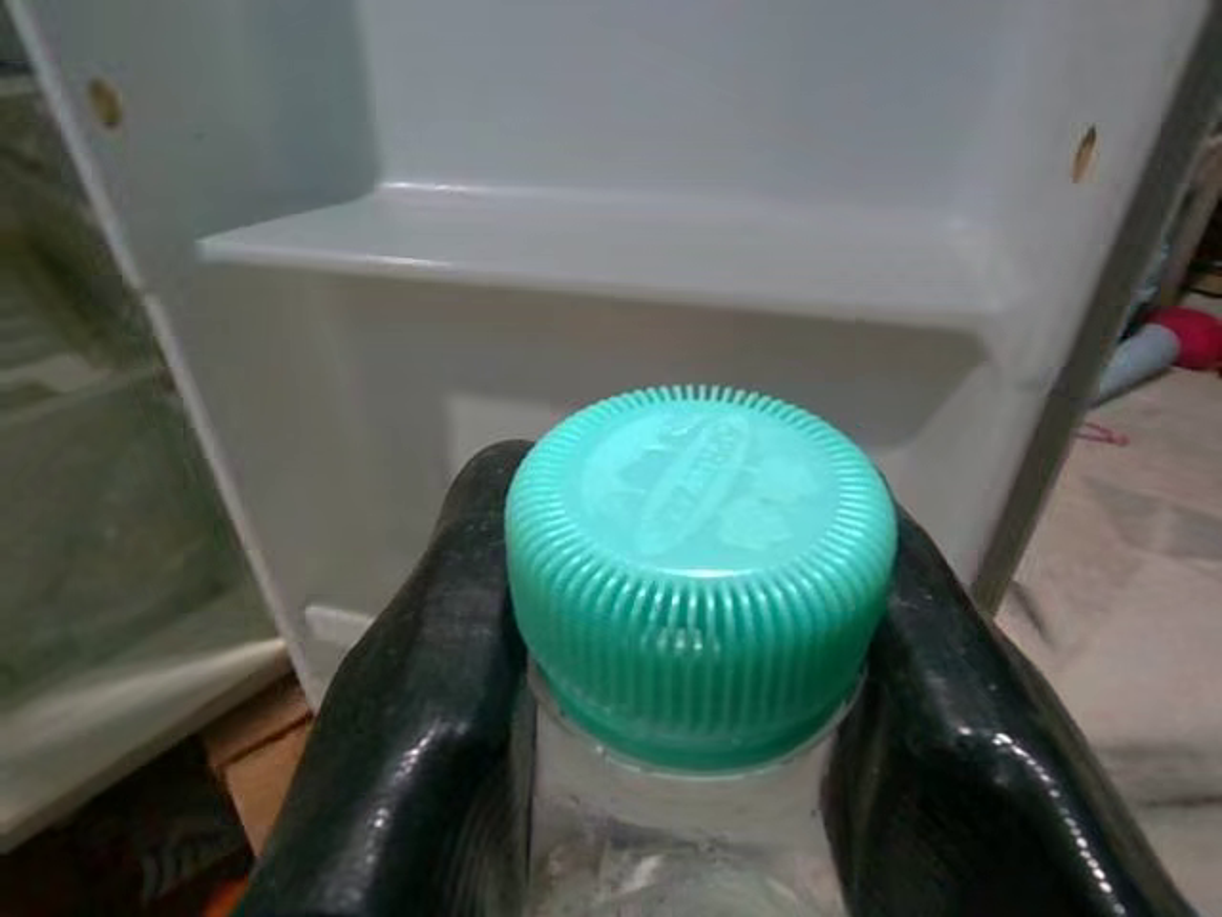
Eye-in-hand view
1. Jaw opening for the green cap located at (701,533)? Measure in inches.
1.2
